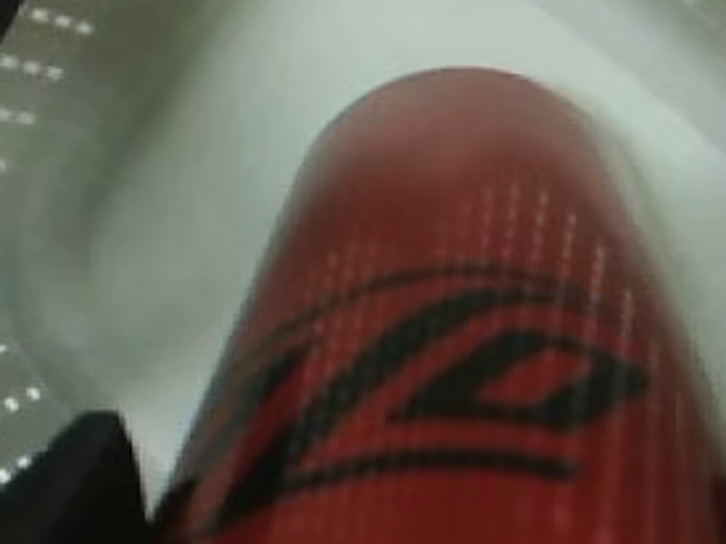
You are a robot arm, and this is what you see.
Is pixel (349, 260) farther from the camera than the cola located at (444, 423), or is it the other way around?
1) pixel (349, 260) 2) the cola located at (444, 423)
1
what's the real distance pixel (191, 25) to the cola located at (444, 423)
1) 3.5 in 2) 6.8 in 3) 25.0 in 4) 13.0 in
2
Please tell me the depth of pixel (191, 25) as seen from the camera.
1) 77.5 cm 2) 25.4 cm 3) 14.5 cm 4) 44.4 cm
2
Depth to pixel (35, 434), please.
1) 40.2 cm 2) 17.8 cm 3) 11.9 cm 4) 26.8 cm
4
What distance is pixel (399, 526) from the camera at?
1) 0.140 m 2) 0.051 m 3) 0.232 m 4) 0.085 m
4
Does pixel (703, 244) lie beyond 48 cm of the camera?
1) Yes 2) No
2
